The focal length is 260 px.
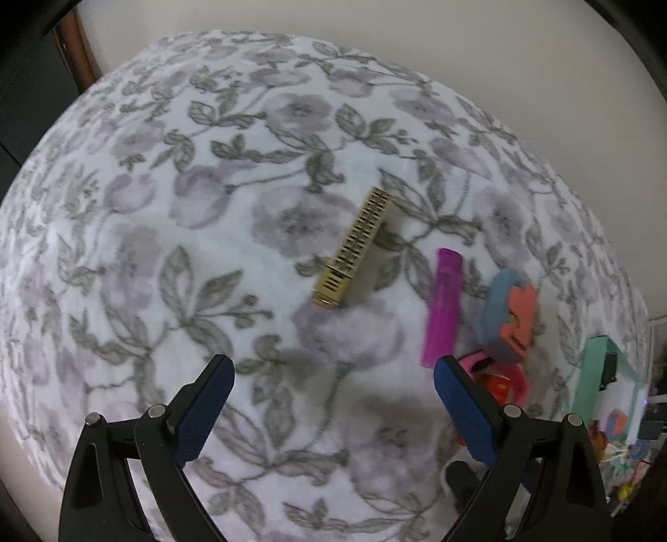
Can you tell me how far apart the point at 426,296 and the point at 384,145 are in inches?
5.04

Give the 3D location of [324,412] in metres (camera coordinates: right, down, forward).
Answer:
(-0.005, 0.072, 0.134)

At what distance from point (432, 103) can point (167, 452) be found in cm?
33.7

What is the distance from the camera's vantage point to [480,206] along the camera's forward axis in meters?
0.18

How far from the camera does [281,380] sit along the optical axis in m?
0.14

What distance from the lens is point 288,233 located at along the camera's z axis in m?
0.16

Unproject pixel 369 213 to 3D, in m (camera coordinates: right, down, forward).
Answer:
(0.022, -0.044, 0.147)

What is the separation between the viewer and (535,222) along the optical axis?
0.18 m

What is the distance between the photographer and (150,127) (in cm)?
17.2

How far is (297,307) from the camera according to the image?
148 mm

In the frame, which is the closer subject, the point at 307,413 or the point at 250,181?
the point at 307,413

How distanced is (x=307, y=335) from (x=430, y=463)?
120 mm

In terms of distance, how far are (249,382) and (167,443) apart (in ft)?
0.26

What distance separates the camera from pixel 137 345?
5.03 inches

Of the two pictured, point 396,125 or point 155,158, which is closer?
point 155,158

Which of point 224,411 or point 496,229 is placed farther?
point 496,229

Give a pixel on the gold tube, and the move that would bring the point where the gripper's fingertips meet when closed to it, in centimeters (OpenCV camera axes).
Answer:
[354, 250], offset (1.2, -5.5, 1.0)

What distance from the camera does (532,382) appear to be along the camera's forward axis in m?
0.15
